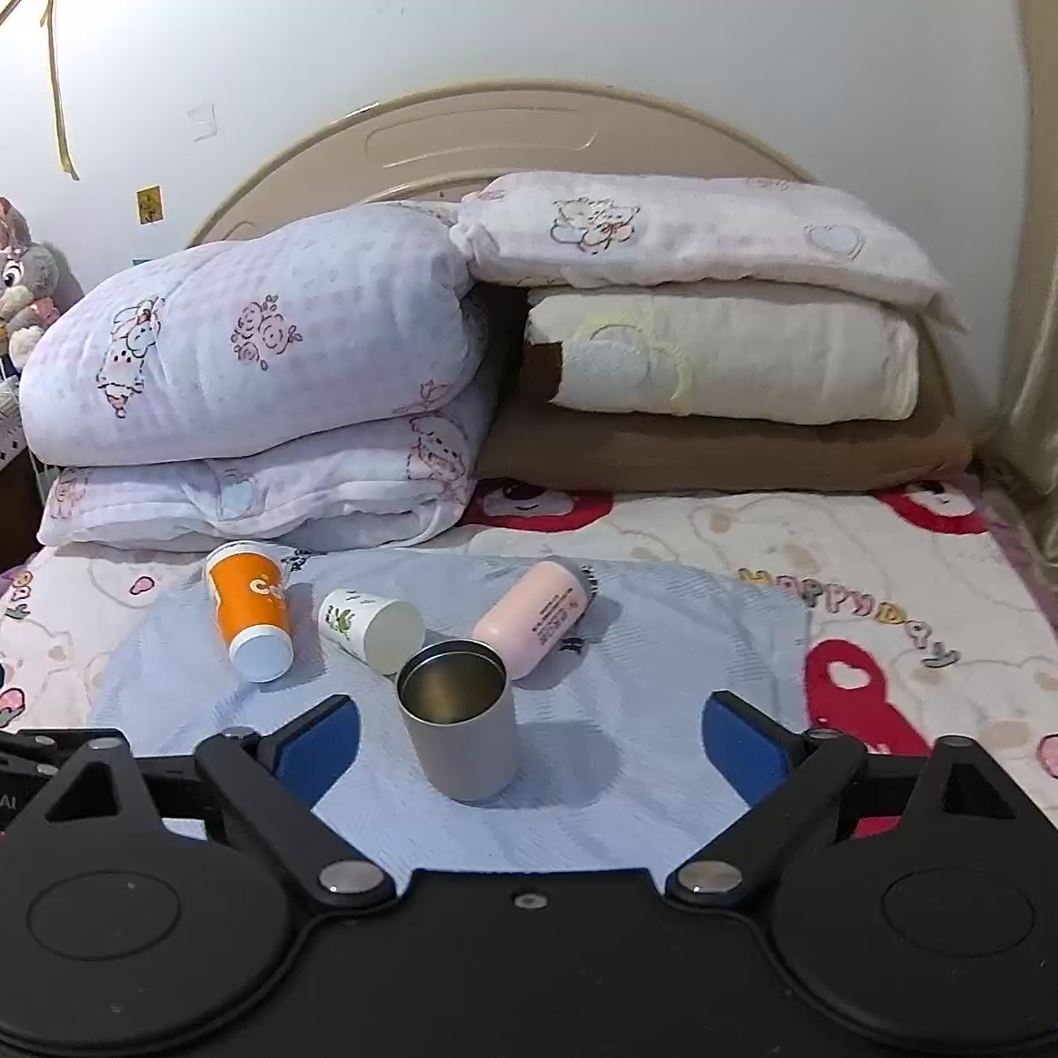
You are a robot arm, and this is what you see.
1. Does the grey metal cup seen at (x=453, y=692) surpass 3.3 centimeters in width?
Yes.
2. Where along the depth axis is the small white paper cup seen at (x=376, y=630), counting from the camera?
About 49.8 centimeters.
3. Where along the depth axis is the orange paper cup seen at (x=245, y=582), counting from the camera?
About 53.8 centimeters.
